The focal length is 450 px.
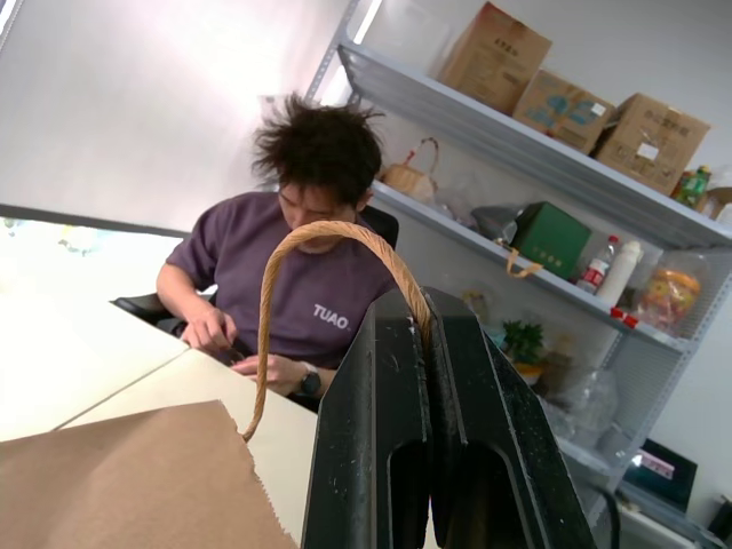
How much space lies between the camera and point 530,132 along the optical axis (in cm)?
140.4

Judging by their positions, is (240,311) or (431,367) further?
(240,311)

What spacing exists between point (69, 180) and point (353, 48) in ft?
3.22

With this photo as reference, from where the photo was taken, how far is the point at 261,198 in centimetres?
96.3

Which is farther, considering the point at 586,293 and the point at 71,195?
the point at 586,293

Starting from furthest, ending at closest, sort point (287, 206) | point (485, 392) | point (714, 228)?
point (714, 228)
point (287, 206)
point (485, 392)

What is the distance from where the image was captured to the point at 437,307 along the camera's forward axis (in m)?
0.08

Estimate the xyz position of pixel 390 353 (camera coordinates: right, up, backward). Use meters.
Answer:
(0.003, -0.012, -0.068)

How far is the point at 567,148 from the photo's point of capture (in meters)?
1.39

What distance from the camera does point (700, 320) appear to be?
4.653ft

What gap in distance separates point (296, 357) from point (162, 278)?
359 millimetres

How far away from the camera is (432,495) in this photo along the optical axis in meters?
0.06

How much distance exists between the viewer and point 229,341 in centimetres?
85.8

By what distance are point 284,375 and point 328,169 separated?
37.8 cm

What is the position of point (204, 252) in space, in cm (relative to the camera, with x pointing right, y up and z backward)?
(-36.0, 4.8, -98.7)

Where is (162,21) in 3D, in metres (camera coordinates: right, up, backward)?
(-0.483, 0.593, -1.046)

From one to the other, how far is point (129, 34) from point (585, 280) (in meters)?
1.45

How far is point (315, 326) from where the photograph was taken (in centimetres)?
94.0

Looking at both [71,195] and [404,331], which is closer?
[404,331]

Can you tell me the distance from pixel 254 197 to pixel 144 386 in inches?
21.14

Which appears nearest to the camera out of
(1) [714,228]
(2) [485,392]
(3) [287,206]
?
(2) [485,392]

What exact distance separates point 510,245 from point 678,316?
579mm

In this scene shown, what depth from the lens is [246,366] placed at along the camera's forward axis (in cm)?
84.1
